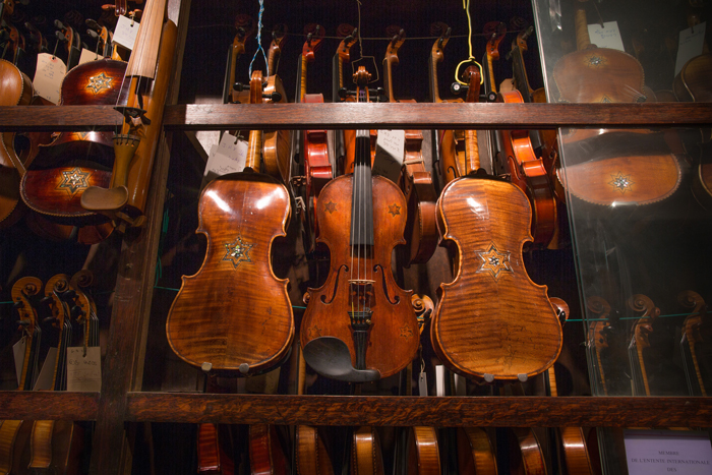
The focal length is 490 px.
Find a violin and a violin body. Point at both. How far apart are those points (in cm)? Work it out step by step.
Violin: at (361, 277), depth ≈ 91.3 cm
Violin body: at (235, 280), depth ≈ 86.6 cm
Difference across the image ≈ 22.3 cm
Depth difference = 91.3 - 86.6 = 4.7 cm
Straight-line distance = sqrt(difference across the image^2 + depth difference^2) = sqrt(22.3^2 + 4.7^2) = 22.8 cm
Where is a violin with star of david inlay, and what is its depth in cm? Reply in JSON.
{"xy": [491, 284], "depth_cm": 86.1}
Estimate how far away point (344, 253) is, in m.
0.94
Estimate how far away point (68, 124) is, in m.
0.83
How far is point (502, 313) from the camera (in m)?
0.84
